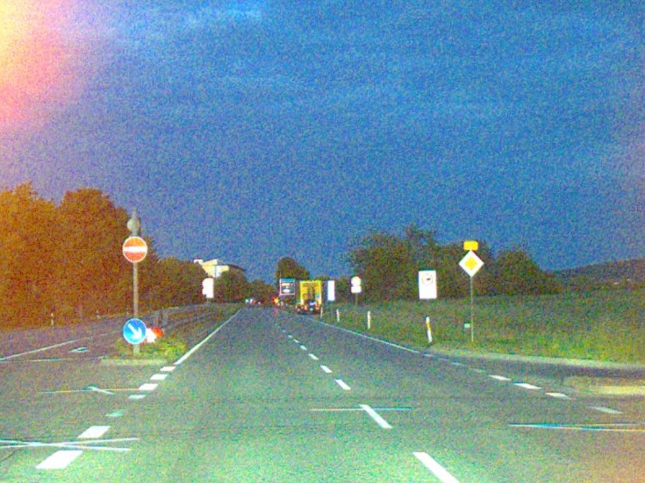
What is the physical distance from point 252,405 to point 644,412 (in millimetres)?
5748

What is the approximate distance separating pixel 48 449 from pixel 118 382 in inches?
475

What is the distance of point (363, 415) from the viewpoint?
1926 centimetres

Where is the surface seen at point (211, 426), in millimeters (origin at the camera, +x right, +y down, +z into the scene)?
(-1388, 2197, 17524)

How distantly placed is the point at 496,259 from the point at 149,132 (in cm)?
1526

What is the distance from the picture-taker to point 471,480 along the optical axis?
12289 millimetres

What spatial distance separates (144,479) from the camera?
40.0 feet

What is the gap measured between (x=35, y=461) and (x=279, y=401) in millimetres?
8853

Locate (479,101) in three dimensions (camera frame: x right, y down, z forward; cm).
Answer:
(504, -429, 4600)

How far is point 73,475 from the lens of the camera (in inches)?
491

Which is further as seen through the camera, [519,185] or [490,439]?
[519,185]

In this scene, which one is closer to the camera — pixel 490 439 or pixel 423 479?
pixel 423 479

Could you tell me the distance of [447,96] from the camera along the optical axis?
151 feet

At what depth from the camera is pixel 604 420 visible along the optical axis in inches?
747

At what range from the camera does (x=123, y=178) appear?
35.0 meters

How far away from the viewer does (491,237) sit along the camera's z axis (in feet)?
151

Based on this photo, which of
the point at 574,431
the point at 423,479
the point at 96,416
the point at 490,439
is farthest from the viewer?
the point at 96,416

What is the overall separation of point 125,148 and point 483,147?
15.1 m

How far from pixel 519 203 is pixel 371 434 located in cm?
3016

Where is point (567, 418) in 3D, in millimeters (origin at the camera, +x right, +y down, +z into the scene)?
(3327, 2294, 19304)

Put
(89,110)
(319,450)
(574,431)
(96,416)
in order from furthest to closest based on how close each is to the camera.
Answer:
(89,110)
(96,416)
(574,431)
(319,450)

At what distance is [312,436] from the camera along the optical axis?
53.6 feet
